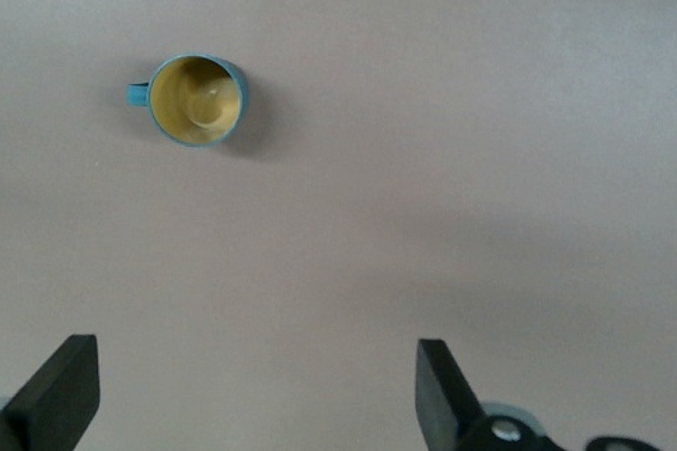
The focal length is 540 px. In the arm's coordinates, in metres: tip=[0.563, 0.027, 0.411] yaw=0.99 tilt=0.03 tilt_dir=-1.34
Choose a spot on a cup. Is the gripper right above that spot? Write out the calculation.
Cup: pixel (196, 94)
Spot straight below the gripper: (292, 155)
Gap right in the picture: about -0.097 m
Gap up in the picture: about 0.066 m
Picture right, in the arm's axes = (cos(yaw), sin(yaw)) = (cos(0.99), sin(0.99)) = (0.549, 0.836)
Picture up, in the arm's axes = (-sin(yaw), cos(yaw)) = (-0.836, 0.549)
Move = gap right * picture right + gap up * picture up = -0.097 * (0.549, 0.836) + 0.066 * (-0.836, 0.549) = (-0.108, -0.045) m
Target = tip + move = (0.563, 0.027) + (-0.108, -0.045) = (0.455, -0.018) m
Distance to move = sqrt((-0.108)^2 + (-0.045)^2) = 0.117 m
Lined up (within 0.02 m)? 0.117 >= 0.02, so no
